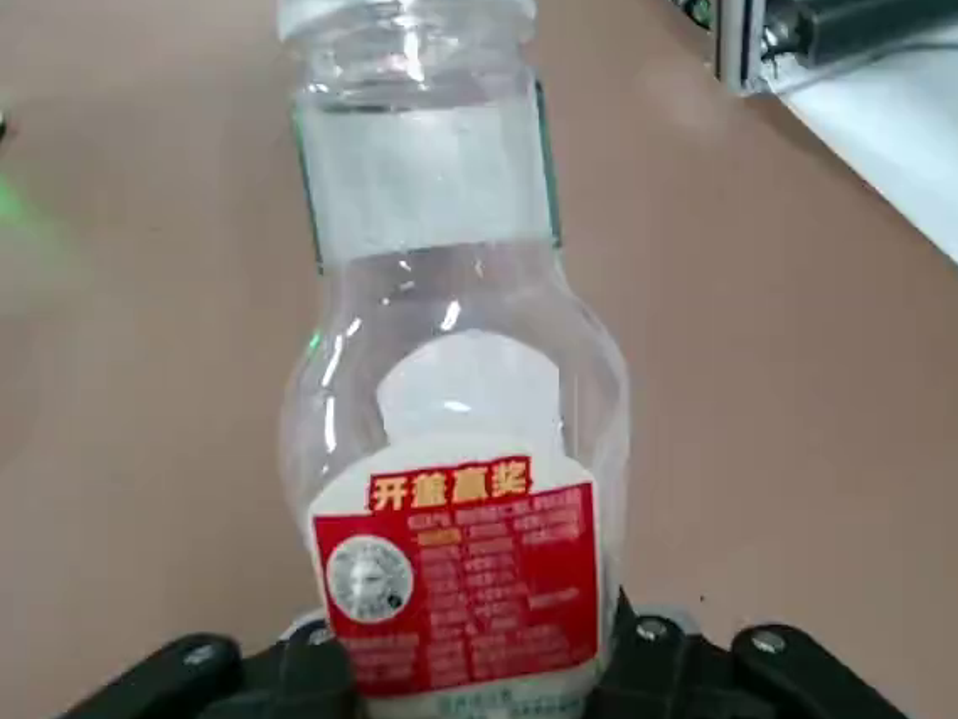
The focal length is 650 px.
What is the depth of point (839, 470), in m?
0.437
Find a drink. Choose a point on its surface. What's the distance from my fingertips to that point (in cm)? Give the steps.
Where the fingertips would meet: pixel (505, 566), depth ≈ 15.6 cm
Drink: pixel (445, 384), depth ≈ 9.5 cm
Ahead = object depth - fingertip depth = 9.5 - 15.6 = -6.1 cm
Right of the fingertips ≈ -0.5 cm
Down from the fingertips ≈ -4.8 cm
Distance = sqrt(ahead^2 + right^2 + down^2) = sqrt((-6.1)^2 + (-0.5)^2 + (-4.8)^2) = 7.8 cm
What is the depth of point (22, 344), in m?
0.675
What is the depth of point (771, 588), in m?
0.402
